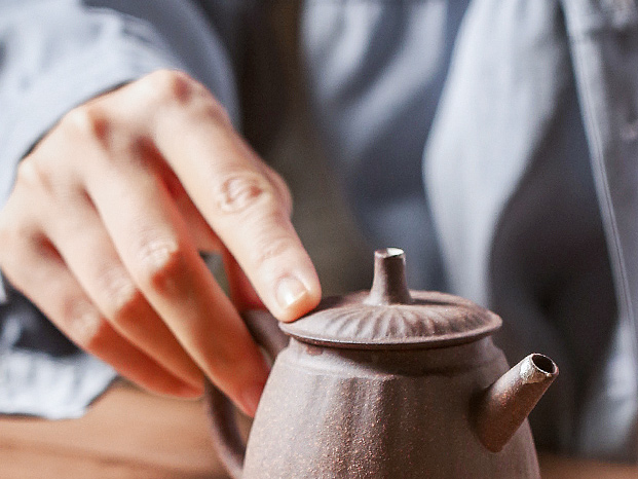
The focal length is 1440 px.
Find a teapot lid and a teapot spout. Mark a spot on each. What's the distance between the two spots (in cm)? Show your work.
Teapot lid: pixel (392, 315), depth ≈ 37.7 cm
Teapot spout: pixel (512, 400), depth ≈ 36.9 cm
Gap in the image plane ≈ 3.8 cm
Depth gap = 37.7 - 36.9 = 0.8 cm
Distance = sqrt(gap in the image plane^2 + depth gap^2) = sqrt(3.8^2 + 0.8^2) = 3.9 cm
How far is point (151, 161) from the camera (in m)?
0.484
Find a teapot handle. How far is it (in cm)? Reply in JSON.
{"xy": [226, 408], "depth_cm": 44.6}
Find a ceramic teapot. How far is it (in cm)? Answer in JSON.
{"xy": [388, 462], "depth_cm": 36.8}
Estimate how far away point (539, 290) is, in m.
0.591
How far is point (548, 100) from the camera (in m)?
0.550
